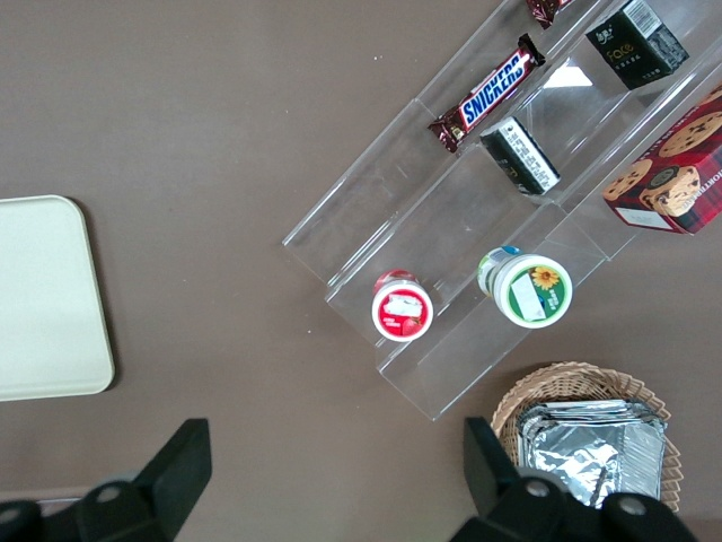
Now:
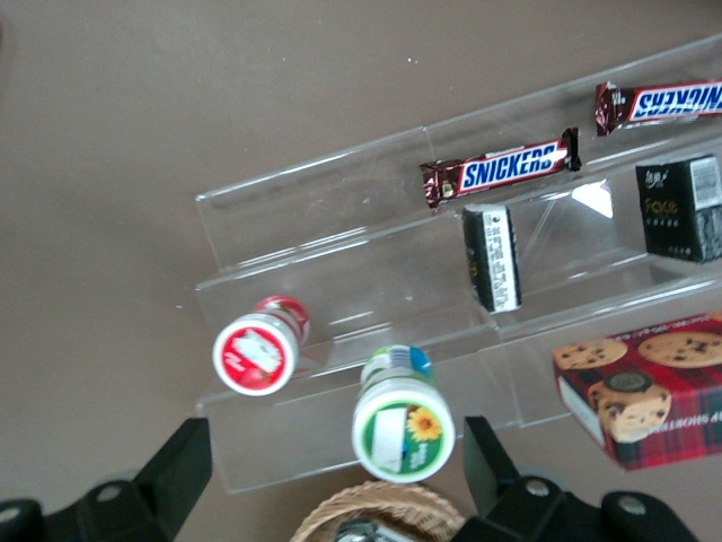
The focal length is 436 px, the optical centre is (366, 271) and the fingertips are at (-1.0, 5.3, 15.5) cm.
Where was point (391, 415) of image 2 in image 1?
[520, 283]
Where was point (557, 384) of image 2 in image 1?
[617, 213]
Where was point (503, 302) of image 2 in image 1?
[547, 181]
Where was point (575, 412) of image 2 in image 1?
[640, 222]
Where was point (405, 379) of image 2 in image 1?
[515, 258]
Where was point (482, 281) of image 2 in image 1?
[524, 176]
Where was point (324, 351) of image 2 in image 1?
[436, 297]
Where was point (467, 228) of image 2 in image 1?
[492, 147]
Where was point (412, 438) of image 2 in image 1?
[542, 290]
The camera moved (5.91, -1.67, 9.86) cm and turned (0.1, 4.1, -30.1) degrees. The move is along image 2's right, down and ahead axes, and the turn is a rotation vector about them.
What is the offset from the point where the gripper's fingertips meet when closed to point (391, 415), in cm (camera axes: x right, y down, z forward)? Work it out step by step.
In image 1: (520, 283)
Lens distortion: small
With the camera's turn undone = (520, 283) rotated by (-0.1, -4.1, 30.1) degrees = (461, 350)
Disparity in x = 461 - 391 = 70 px
Pixels from centre = 461 - 366 = 95 px
Depth = (focal length * move right - pixels from centre * move ahead) / disparity = (436 * 5.91 - 95 * 9.86) / 70 = (2576.76 - 936.7) / 70 = 1640.06 / 70 = 23.4 cm
Right of the camera = (x - centre x) * depth / focal length = (391 - 366) * 23.4 / 436 = 1.3 cm
Down from the camera = (y - centre y) * depth / focal length = (415 - 271) * 23.4 / 436 = 7.7 cm
From the fingertips = (right, down, depth) - fingertips = (1.3, 7.7, 23.4) - (-1.0, 5.3, 15.5) = (2.3, 2.4, 7.9) cm
Between the fingers? no
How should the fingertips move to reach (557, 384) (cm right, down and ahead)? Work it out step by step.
In image 1: (617, 213)
Lens distortion: small
With the camera's turn undone = (617, 213) rotated by (-0.1, -4.1, 30.1) degrees = (574, 337)
Disparity in y = 337 - 384 = -47 px
Pixels from centre = 337 - 271 = 66 px
Depth = (focal length * move down - pixels from centre * move ahead) / disparity = (436 * (-1.67) - 66 * 9.86) / (-47) = (-728.12 - 650.76) / (-47) = -1378.88 / (-47) = 29.3 cm
Right of the camera = (x - centre x) * depth / focal length = (557 - 366) * 29.3 / 436 = 12.8 cm
Down from the camera = (y - centre y) * depth / focal length = (384 - 271) * 29.3 / 436 = 7.6 cm
From the fingertips = (right, down, depth) - fingertips = (12.8, 7.6, 29.3) - (-1.0, 5.3, 15.5) = (13.8, 2.3, 13.8) cm
Between the fingers? no
